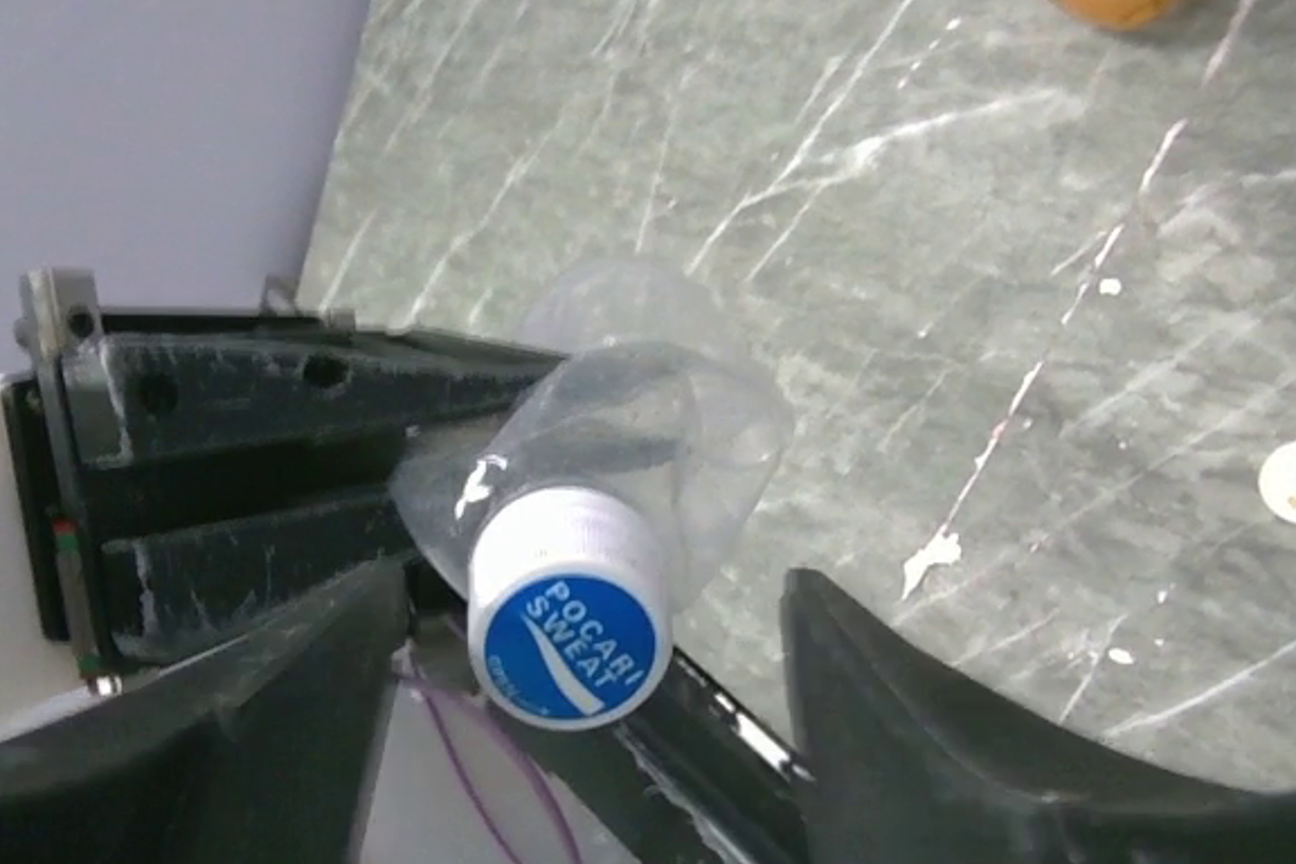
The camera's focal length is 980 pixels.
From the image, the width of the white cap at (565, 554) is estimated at 2.7 centimetres.
